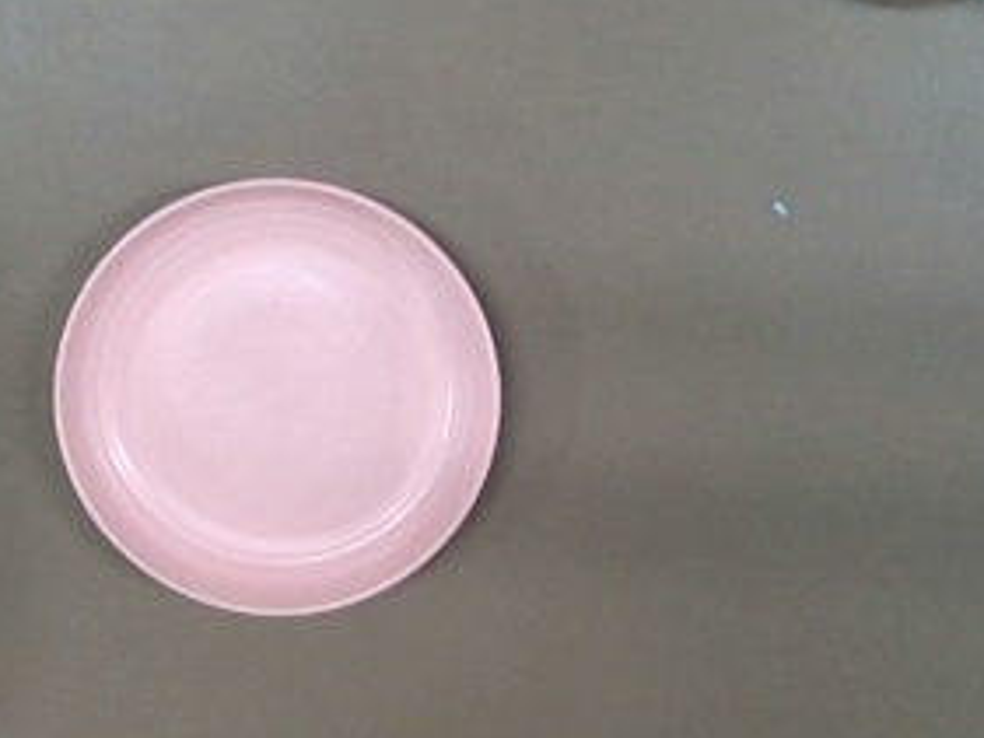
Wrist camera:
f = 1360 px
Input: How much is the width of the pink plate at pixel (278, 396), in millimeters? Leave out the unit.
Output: 202
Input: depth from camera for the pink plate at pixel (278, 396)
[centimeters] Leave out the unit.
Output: 62.3
